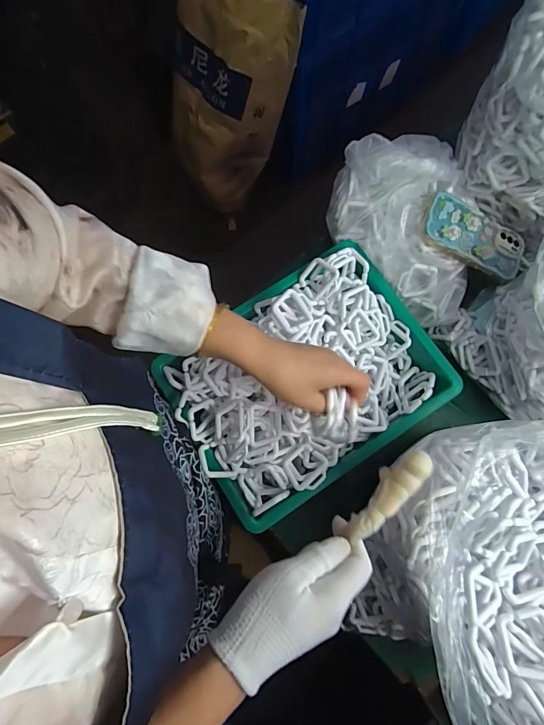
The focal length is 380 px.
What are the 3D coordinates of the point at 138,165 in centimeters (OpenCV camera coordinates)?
(-50.7, -74.7, 146.0)

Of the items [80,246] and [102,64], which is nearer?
[80,246]

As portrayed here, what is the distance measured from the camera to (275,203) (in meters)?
1.542

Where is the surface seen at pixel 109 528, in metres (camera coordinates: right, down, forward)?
(-0.076, 0.078, 0.181)

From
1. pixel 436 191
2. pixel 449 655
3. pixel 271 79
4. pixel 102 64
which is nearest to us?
pixel 449 655

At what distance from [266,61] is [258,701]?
1.783 m

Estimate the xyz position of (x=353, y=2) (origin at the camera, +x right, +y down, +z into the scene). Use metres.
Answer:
(0.228, -1.002, 1.069)

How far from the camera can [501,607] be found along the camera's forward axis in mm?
355

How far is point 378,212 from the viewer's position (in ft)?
1.824

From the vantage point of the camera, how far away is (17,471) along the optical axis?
15.4 cm

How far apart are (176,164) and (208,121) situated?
26.0 cm

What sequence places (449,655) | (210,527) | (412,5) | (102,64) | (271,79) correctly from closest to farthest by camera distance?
1. (449,655)
2. (210,527)
3. (271,79)
4. (412,5)
5. (102,64)

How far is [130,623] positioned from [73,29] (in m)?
1.907

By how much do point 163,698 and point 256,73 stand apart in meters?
1.305

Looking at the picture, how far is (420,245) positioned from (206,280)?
33.4 cm

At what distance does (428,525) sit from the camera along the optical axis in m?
0.358

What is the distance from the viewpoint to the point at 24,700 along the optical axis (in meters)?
0.153

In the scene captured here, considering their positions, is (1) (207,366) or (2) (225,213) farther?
(2) (225,213)

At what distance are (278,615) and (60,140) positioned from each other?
5.434 ft

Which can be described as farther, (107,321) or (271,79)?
(271,79)

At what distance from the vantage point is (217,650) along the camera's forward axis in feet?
0.878

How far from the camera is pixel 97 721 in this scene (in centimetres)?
17.6

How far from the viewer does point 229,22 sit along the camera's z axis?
3.143ft
